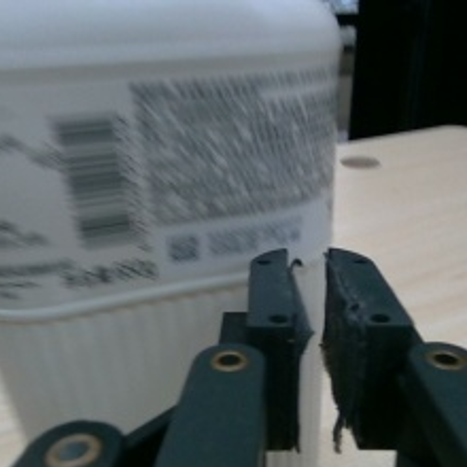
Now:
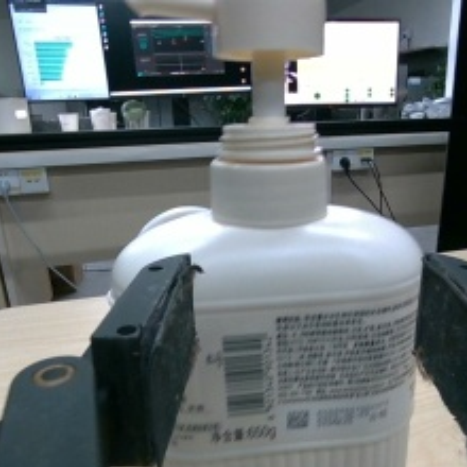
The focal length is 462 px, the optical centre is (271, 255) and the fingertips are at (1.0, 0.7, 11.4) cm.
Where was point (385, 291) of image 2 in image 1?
[286, 50]
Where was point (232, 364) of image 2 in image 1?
[75, 163]
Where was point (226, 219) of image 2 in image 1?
out of view
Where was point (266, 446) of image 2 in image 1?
[143, 290]
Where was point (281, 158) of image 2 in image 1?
out of view
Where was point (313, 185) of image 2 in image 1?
out of view
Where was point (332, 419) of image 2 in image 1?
[229, 245]
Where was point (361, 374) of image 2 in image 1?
[263, 177]
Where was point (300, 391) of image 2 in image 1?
[181, 206]
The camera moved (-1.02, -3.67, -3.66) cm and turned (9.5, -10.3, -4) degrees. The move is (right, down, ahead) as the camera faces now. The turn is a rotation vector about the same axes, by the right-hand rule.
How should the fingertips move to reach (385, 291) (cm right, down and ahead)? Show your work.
In image 1: (286, 50)
Lens distortion: small
Without the rotation = (286, 50) rotated by (-9.5, 10.3, 4) degrees = (379, 137)
Parallax in y = 137 - 291 = -154 px
Pixels from centre = 137 - 255 = -118 px
Depth = (focal length * move down - pixels from centre * move ahead) / parallax = (462 * (-3.67) - (-118) * (-3.66)) / (-154) = (-1695.54 - 431.88) / (-154) = -2127.42 / (-154) = 13.8 cm
Right of the camera = (x - centre x) * depth / focal length = (385 - 271) * 13.8 / 462 = 3.4 cm
Down from the camera = (y - centre y) * depth / focal length = (291 - 255) * 13.8 / 462 = 1.1 cm
From the fingertips = (right, down, depth) - fingertips = (3.4, 1.1, 13.8) - (1.0, 0.7, 11.4) = (2.4, 0.4, 2.4) cm
Between the fingers? no
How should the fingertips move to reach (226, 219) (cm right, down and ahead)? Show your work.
In image 1: out of view, so can't triangulate
Estimated depth: about 12.8 cm
Right of the camera = (x - centre x) * depth / focal length = (226 - 271) * 12.8 / 462 = -1.2 cm
Down from the camera = (y - centre y) * depth / focal length = (219 - 255) * 12.8 / 462 = -1.0 cm
From the fingertips = (right, down, depth) - fingertips = (-1.2, -1.0, 12.8) - (1.0, 0.7, 11.4) = (-2.2, -1.7, 1.4) cm
Between the fingers? no
